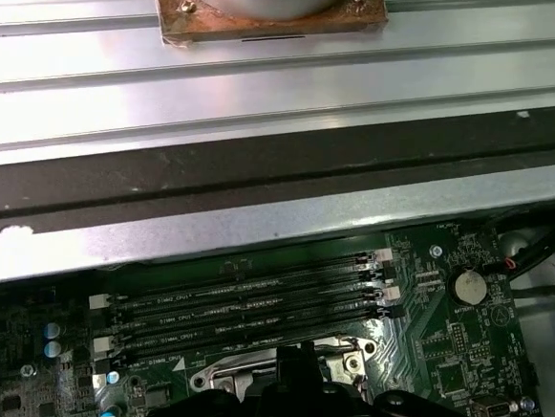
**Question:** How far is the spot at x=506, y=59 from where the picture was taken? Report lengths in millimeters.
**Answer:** 289 mm

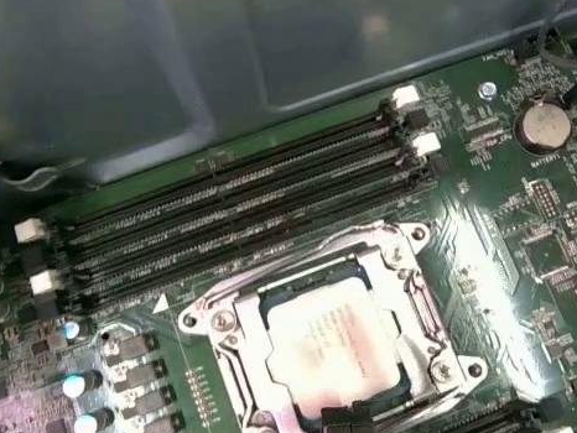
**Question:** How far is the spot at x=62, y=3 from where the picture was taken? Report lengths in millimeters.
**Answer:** 112 mm

